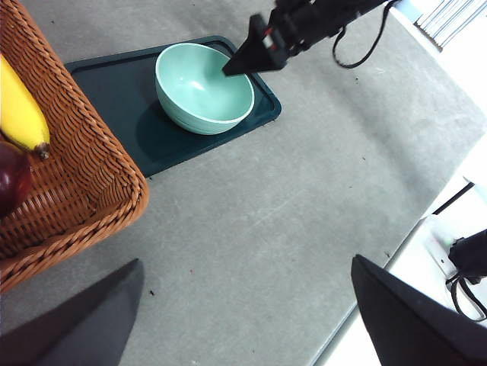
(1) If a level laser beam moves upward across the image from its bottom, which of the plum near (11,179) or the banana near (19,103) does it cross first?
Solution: the plum
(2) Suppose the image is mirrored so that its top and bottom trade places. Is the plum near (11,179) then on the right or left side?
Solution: left
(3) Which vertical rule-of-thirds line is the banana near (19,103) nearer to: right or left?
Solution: left
